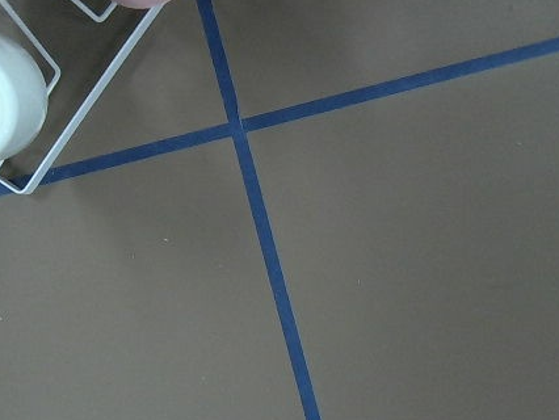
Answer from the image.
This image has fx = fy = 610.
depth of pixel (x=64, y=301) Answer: About 40.4 cm
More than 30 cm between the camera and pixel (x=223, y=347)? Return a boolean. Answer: True
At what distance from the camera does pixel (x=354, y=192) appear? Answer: About 41.8 cm
